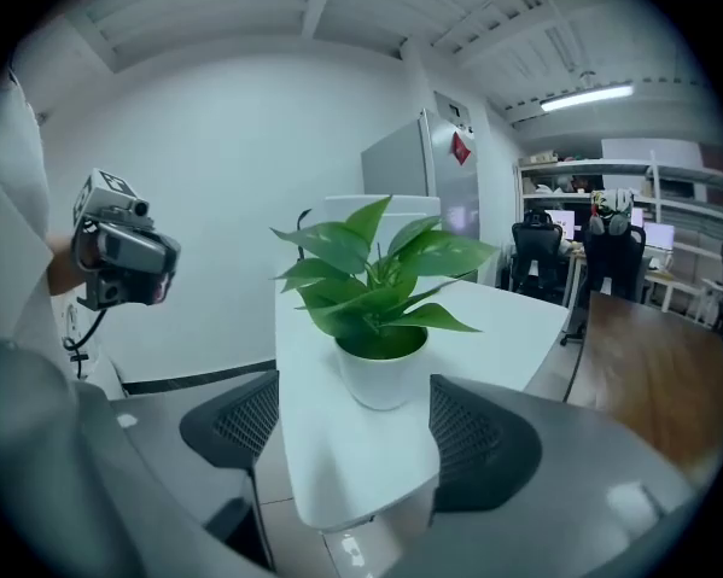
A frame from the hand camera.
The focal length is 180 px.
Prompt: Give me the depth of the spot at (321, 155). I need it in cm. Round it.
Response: It's 103 centimeters away.

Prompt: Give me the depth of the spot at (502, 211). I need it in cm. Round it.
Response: It's 199 centimeters away.

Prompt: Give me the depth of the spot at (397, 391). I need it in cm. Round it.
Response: It's 17 centimeters away.

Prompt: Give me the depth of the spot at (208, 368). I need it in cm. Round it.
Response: It's 99 centimeters away.

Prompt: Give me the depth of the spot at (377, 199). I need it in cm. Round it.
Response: It's 36 centimeters away.

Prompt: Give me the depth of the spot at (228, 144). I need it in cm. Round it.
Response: It's 77 centimeters away.

